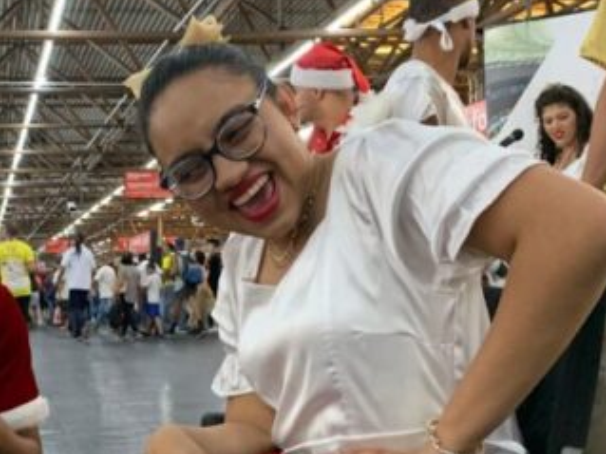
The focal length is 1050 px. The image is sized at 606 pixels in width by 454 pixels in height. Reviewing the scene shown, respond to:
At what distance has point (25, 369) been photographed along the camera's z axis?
194 cm

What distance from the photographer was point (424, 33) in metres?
3.36

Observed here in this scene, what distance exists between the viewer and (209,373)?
8.74 m

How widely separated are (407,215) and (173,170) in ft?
0.99

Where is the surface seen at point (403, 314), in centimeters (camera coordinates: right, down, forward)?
(12, 11, 131)

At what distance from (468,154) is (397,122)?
18cm

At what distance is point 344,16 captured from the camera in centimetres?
1181

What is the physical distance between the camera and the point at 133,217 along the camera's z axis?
137 feet

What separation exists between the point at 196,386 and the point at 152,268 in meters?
7.93

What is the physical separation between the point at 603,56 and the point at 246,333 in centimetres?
84

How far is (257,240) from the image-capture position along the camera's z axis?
1.56m

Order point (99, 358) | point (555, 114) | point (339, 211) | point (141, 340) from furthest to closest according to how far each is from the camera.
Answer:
1. point (141, 340)
2. point (99, 358)
3. point (555, 114)
4. point (339, 211)

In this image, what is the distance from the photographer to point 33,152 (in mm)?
23942

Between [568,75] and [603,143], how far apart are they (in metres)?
3.12

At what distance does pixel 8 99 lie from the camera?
789 inches

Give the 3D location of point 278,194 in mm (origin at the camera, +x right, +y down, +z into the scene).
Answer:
(-32, -42, 1371)

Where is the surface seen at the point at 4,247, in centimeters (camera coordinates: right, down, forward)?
(-347, 24, 1211)

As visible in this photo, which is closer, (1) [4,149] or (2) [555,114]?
(2) [555,114]

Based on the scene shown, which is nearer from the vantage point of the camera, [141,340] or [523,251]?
[523,251]

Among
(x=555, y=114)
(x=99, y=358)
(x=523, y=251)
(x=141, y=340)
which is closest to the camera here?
(x=523, y=251)

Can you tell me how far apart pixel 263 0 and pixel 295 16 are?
2.16 feet

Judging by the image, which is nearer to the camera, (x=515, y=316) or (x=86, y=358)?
(x=515, y=316)

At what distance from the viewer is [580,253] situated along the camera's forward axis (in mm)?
1136
